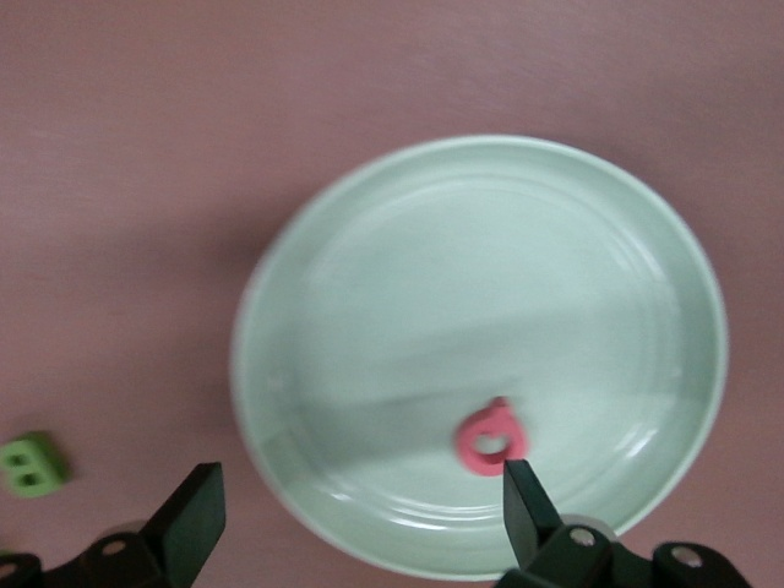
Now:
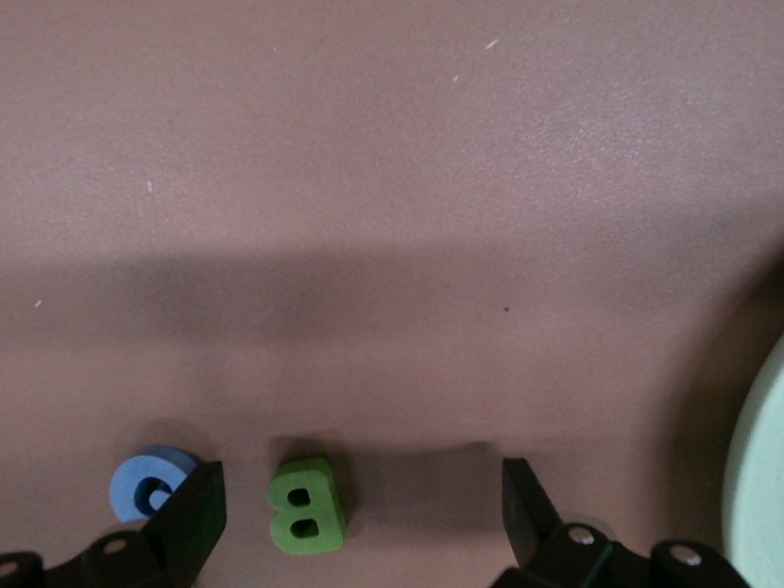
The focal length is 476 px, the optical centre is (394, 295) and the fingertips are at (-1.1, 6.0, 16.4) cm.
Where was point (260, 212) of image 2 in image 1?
out of view
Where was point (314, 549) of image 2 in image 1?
[40, 492]
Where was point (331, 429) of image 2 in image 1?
[40, 409]
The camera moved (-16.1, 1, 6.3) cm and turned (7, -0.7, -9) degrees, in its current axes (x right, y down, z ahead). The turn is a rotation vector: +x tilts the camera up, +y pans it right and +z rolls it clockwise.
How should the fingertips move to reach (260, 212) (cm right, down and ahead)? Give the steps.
Match in image 1: out of view, so can't triangulate
Estimated depth ≈ 15.4 cm
Right of the camera = (x − centre x) × depth ÷ focal length = (260 − 394) × 15.4 ÷ 476 = -4.3 cm
Down from the camera = (y − centre y) × depth ÷ focal length = (212 − 295) × 15.4 ÷ 476 = -2.7 cm
From the fingertips = (right, down, depth) − fingertips = (-4.3, -2.7, 15.4) − (-1.1, 6.0, 16.4) = (-3.2, -8.7, -1.0) cm
Between the fingers? no
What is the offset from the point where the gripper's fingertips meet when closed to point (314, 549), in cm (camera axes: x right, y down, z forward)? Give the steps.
Match in image 1: (40, 492)
Lens distortion: small
Without the rotation = (40, 492) rotated by (-7, 0.7, 9) degrees = (-2, 500)
Disparity in x = -2 − 314 = -316 px
Pixels from centre = -2 − 394 = -396 px
Depth = (focal length × move right − pixels from centre × move ahead) ÷ disparity = (476 × (-16.1) − (-396) × 6.3) ÷ (-316) = (-7663.6 − (-2494.8)) ÷ (-316) = -5168.8 ÷ (-316) = 16.4 cm
Right of the camera = (x − centre x) × depth ÷ focal length = (314 − 394) × 16.4 ÷ 476 = -2.8 cm
Down from the camera = (y − centre y) × depth ÷ focal length = (549 − 295) × 16.4 ÷ 476 = 8.8 cm
From the fingertips = (right, down, depth) − fingertips = (-2.8, 8.8, 16.4) − (-1.1, 6.0, 16.4) = (-1.7, 2.8, 0.0) cm
Between the fingers? no
